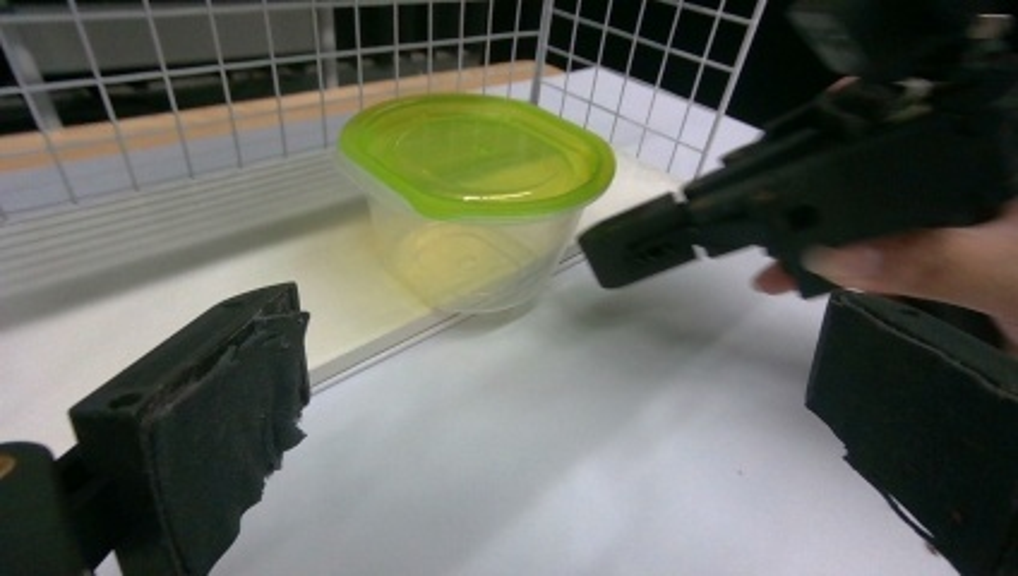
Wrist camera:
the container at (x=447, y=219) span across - 103 millimetres.
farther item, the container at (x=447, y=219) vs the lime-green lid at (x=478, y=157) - The lime-green lid.
